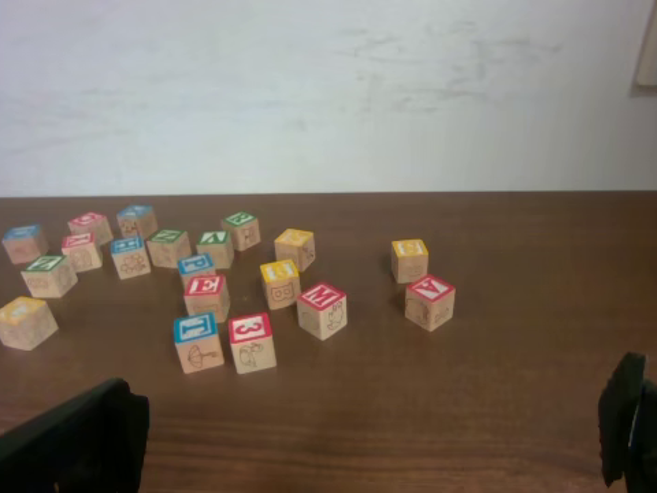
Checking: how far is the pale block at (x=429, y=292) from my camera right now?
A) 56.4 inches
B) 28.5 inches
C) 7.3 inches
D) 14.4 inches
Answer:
D
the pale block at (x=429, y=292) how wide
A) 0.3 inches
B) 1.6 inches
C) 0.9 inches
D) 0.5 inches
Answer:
B
